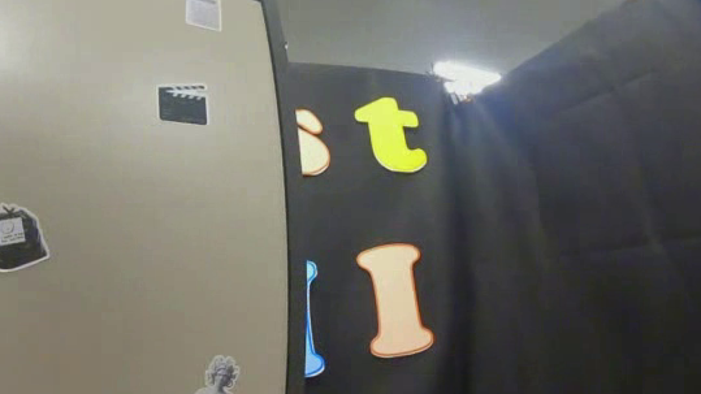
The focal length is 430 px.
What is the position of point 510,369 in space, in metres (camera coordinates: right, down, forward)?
(0.409, 0.397, 0.841)

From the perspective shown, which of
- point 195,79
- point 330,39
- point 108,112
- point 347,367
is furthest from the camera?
point 330,39

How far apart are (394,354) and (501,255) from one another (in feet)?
1.205

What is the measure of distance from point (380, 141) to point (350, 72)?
26.5 cm

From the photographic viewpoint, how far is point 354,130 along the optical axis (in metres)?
1.085

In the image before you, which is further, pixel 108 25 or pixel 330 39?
pixel 330 39

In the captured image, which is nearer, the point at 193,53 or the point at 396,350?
the point at 193,53

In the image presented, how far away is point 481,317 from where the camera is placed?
94.1cm

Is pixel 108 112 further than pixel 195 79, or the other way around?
pixel 195 79

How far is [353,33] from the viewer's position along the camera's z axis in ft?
4.905

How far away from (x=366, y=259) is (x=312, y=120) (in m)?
0.414

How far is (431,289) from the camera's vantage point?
95.5 cm

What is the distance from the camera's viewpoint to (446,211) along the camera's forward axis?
3.470ft

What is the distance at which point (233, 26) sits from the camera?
0.330 metres

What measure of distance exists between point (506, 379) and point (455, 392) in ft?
0.437

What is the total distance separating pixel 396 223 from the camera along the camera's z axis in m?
1.001

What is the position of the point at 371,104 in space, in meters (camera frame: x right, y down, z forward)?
(0.074, -0.286, 1.145)

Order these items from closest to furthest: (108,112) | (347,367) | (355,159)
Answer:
1. (108,112)
2. (347,367)
3. (355,159)

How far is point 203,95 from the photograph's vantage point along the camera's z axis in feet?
0.938

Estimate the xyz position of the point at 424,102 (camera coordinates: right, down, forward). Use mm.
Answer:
(240, -315, 1208)

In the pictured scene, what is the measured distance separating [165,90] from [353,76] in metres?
0.976

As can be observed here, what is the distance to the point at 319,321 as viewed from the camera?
840mm

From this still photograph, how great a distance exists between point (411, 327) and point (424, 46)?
4.008 feet
